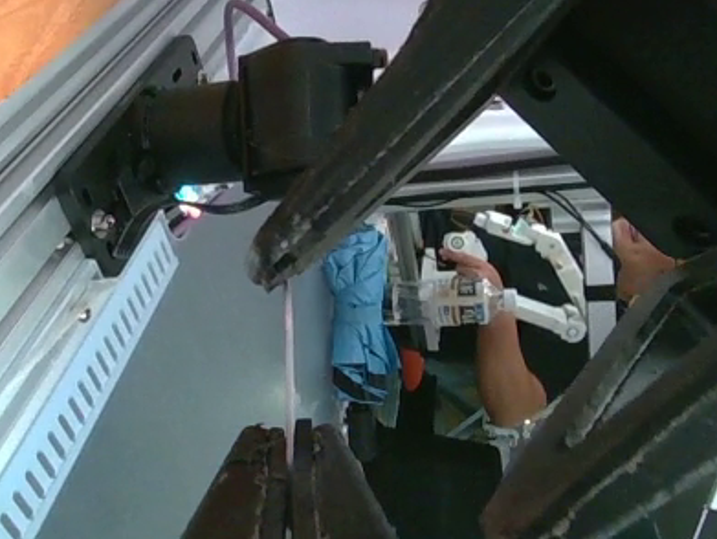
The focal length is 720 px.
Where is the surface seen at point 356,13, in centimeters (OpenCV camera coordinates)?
(-0.2, -25.4, 69.7)

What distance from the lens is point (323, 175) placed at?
0.09 m

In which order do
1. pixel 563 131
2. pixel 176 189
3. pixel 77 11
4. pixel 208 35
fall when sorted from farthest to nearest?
pixel 208 35, pixel 176 189, pixel 77 11, pixel 563 131

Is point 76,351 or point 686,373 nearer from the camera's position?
point 686,373

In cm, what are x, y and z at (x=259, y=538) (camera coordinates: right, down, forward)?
(-0.9, 2.5, 6.9)

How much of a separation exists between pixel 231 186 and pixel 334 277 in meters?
0.32

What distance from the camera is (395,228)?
3.794ft

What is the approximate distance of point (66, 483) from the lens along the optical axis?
35.1 cm

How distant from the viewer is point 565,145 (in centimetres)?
14.7

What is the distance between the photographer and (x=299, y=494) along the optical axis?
2.98 inches

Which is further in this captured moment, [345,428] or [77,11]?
[345,428]

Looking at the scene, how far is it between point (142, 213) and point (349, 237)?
16.34 inches

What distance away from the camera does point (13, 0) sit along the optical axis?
1.059 feet

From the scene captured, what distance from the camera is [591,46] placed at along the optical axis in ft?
0.43

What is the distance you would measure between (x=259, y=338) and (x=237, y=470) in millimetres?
549

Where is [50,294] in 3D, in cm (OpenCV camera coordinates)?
(-15.3, 1.3, 34.5)

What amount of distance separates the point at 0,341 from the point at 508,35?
0.961ft

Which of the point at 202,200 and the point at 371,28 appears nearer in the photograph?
the point at 202,200

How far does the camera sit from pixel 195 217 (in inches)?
19.48

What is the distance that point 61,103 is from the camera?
368 mm

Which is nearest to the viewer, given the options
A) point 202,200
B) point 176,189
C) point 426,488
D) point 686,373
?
point 686,373

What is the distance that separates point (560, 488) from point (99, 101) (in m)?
0.37

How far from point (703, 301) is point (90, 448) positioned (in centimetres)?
33.0
